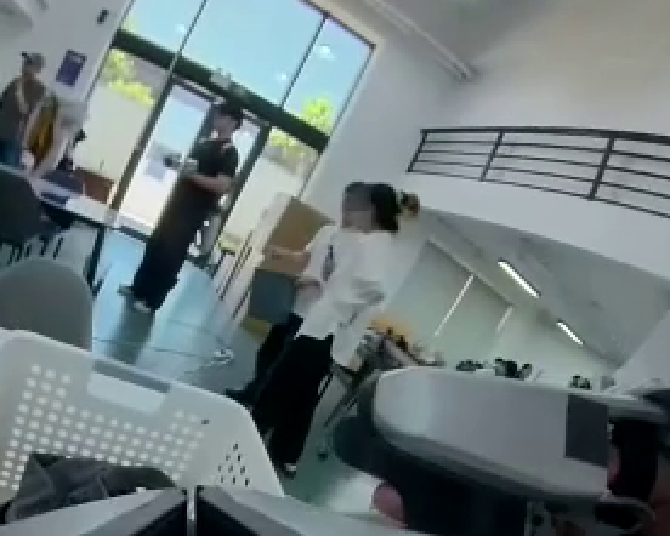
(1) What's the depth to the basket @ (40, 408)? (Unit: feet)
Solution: 0.8 ft.
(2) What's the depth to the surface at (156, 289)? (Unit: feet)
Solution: 9.3 ft.
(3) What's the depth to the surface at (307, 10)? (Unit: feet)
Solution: 17.2 ft.
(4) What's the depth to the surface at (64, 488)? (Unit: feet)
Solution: 0.8 ft.
